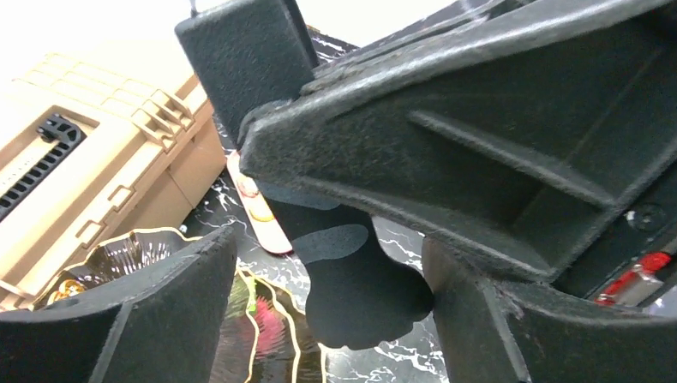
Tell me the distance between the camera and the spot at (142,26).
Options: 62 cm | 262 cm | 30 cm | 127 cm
62 cm
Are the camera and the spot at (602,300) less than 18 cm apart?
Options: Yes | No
Yes
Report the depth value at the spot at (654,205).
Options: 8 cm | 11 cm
8 cm
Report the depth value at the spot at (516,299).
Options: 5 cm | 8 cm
8 cm
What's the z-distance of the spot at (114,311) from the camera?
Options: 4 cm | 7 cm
7 cm
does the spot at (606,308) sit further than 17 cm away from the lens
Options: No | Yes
No
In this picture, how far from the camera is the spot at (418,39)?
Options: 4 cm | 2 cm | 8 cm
8 cm
